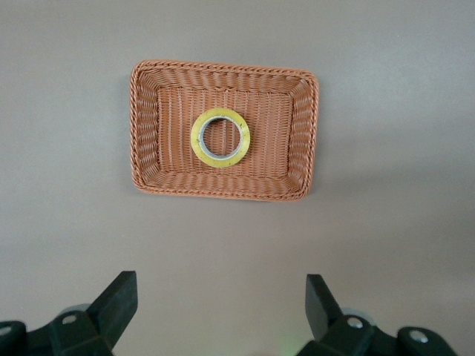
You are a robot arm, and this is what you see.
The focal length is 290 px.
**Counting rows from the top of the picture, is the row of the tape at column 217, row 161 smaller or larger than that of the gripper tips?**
smaller

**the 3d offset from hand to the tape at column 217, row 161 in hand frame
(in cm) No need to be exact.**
left 3, then up 7, then forward 40

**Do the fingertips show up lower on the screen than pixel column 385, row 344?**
no

